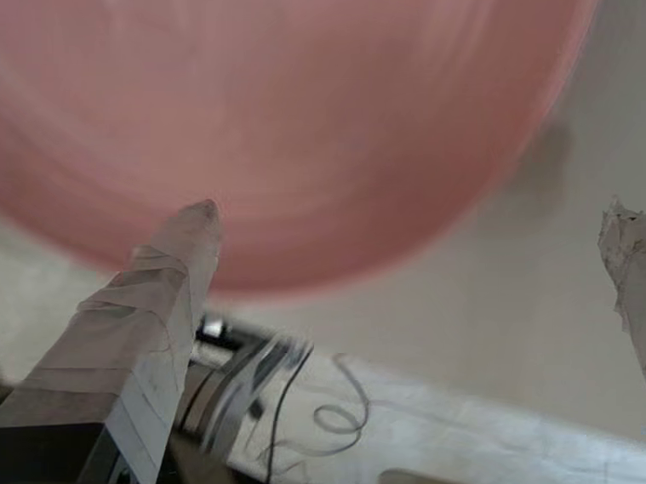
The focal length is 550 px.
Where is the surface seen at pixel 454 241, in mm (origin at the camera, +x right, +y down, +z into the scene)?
(37, 0, 151)

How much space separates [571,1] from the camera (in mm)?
108

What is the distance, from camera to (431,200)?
145 millimetres

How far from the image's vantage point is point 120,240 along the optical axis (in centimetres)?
18.4

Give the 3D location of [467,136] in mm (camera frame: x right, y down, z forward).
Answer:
(37, -27, 136)

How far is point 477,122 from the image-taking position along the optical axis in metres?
0.13

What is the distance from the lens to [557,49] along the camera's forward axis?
114 millimetres

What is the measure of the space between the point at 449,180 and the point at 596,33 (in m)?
0.05

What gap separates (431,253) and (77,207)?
0.378 feet

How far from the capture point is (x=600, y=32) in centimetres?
10.9

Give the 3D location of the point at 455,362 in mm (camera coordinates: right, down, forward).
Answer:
(45, 41, 180)

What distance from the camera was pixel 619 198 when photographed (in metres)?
0.13

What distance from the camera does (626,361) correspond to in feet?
0.52

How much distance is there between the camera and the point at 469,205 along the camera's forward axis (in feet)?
0.45
